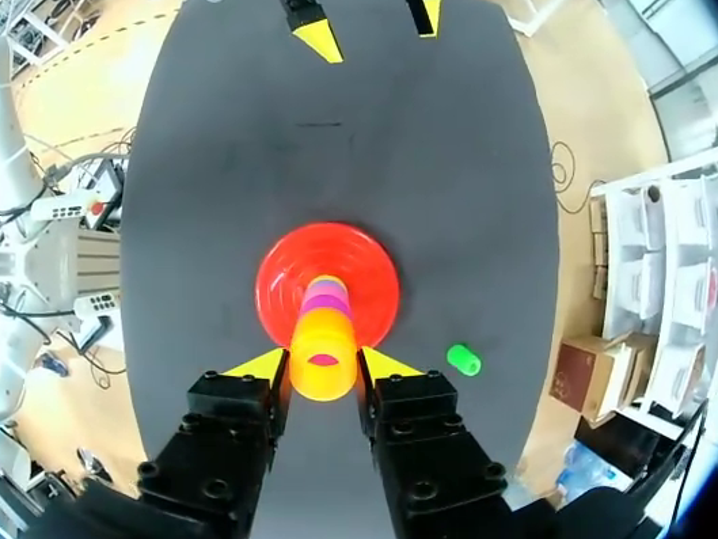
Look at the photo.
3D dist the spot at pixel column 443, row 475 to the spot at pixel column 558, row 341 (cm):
153.1
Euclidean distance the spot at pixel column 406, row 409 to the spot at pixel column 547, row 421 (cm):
181.2
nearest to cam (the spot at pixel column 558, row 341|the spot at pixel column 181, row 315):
spot at pixel column 181, row 315
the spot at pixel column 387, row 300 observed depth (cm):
33.0
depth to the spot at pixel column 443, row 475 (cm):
5.4
